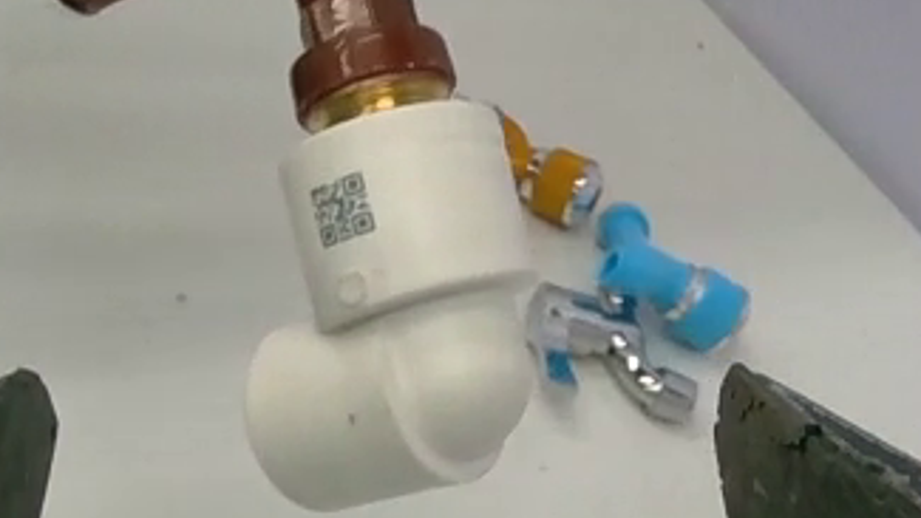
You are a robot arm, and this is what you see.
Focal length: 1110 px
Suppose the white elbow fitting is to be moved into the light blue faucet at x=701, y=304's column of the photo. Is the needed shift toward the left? no
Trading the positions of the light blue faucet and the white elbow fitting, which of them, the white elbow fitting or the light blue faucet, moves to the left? the light blue faucet
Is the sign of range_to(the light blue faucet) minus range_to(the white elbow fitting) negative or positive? positive
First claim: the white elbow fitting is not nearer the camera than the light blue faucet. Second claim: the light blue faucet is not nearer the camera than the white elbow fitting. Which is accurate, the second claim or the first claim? the second claim
